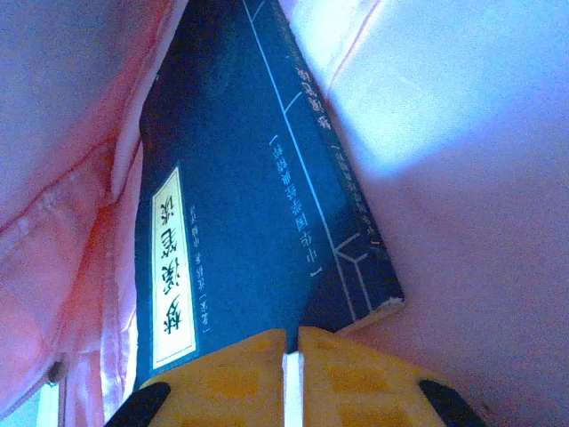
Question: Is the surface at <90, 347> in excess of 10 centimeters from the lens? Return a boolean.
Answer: True

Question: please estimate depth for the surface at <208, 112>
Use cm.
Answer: 17.8 centimeters.

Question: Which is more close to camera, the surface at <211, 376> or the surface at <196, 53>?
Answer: The surface at <211, 376>.

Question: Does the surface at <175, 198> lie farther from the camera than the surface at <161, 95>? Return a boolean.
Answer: False

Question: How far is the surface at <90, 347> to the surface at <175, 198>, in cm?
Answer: 11.0 centimeters.

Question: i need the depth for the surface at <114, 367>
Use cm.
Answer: 20.3 centimeters.

